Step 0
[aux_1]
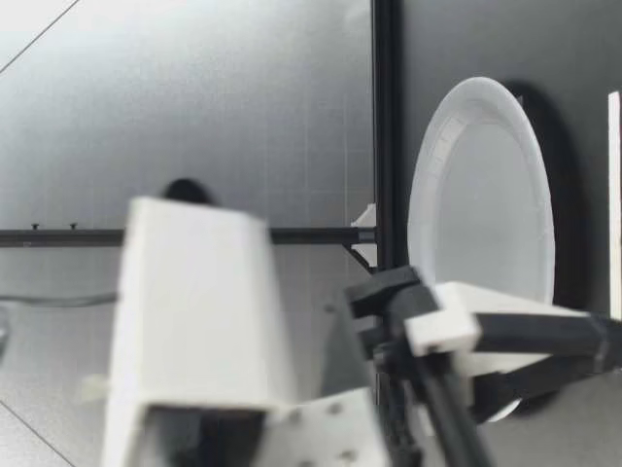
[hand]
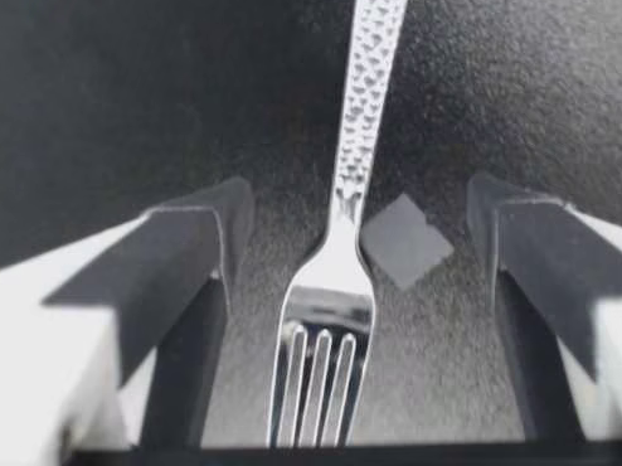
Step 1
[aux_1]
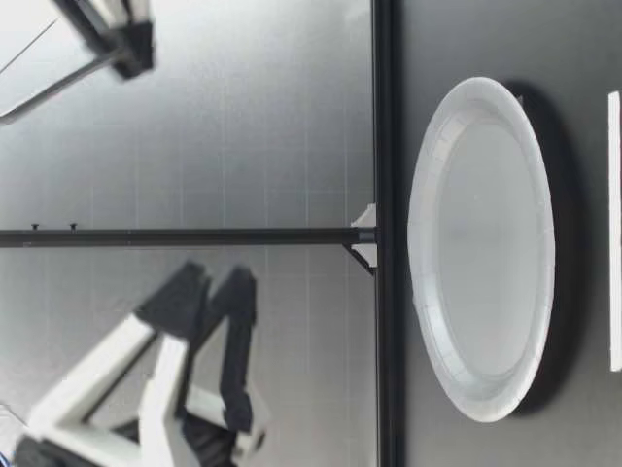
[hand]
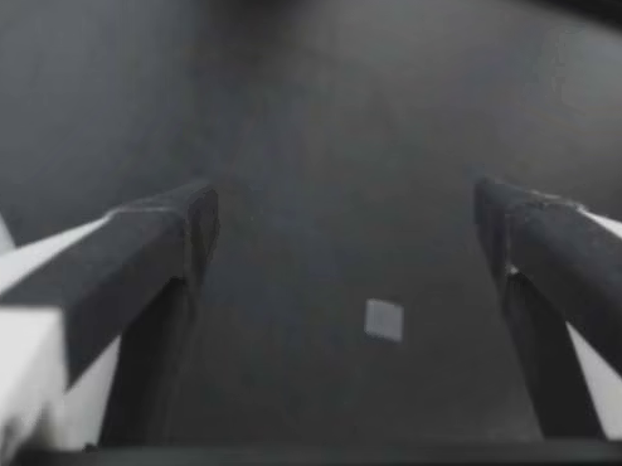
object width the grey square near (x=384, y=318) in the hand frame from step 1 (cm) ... 2.0
